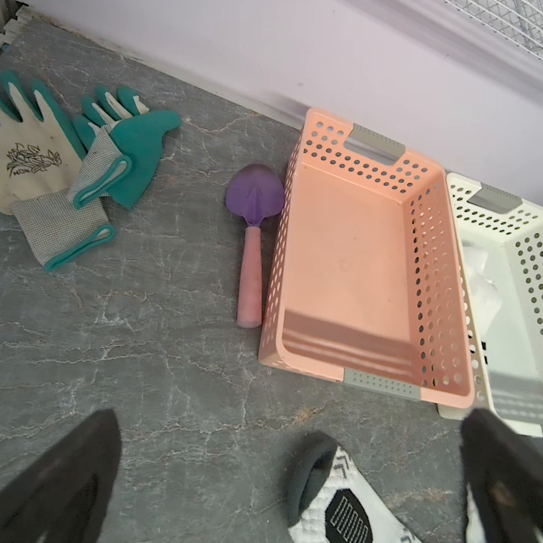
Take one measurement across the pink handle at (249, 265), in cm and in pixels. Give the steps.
Physical size ≈ 10.4 cm
Edge pixels: (249, 226), (249, 328)
Size in the image = 328 - 226 = 102 px
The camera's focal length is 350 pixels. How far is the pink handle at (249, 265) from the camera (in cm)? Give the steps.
Depth = focal length * physical size / size in the image = 350 * 10.4 / 102 = 35.7 cm
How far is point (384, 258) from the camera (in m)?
0.48
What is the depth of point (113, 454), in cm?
9.5
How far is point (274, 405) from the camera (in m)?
0.35
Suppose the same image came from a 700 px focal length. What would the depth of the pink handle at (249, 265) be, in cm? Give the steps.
Depth = focal length * physical size / size in the image = 700 * 10.4 / 102 = 71.4 cm
